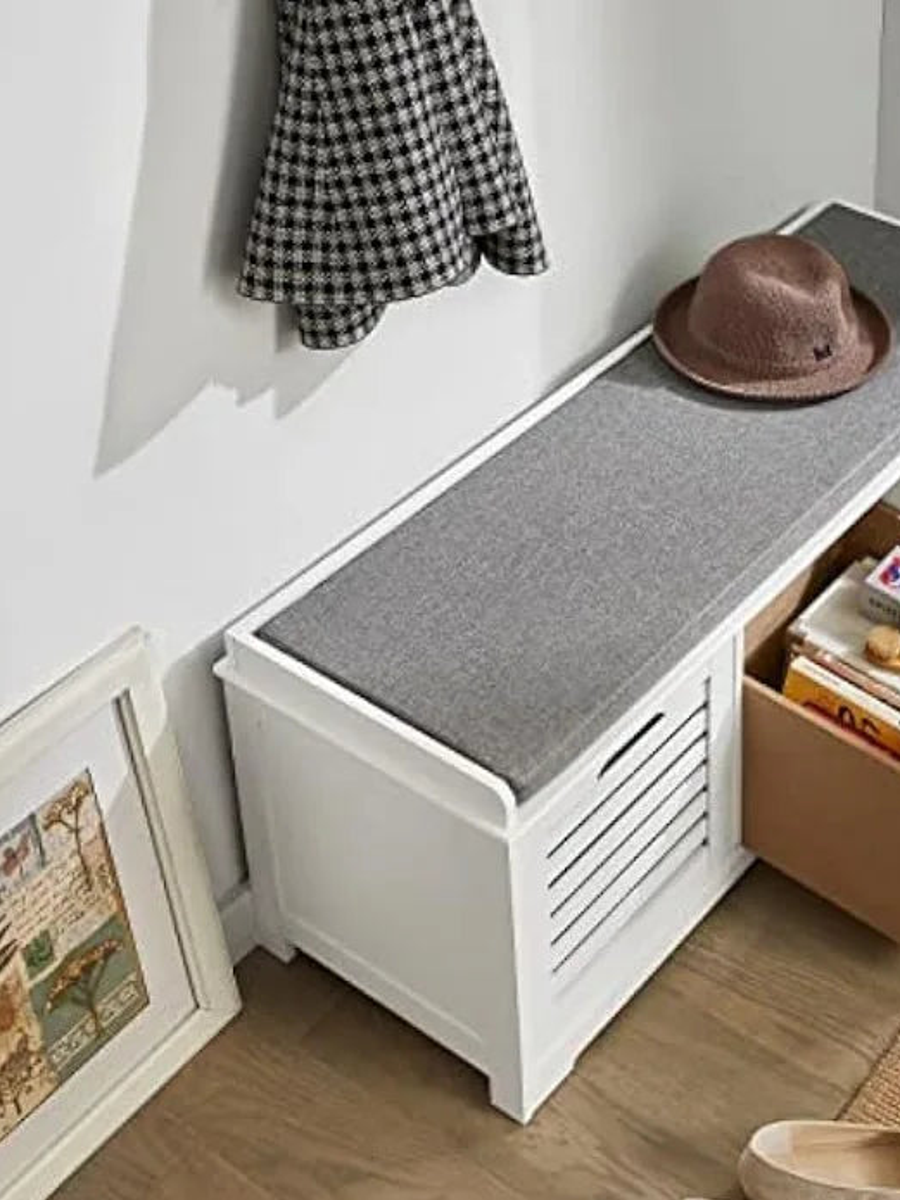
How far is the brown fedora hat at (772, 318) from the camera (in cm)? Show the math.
Edges: (652, 324), (889, 324)
Actual size ~ 23.7 cm
Size in the image = 889 - 652 = 237 px
Focal length ~ 2260 px
Distance = focal length * actual size / size in the image = 2260 * 23.7 / 237 = 226.0 cm
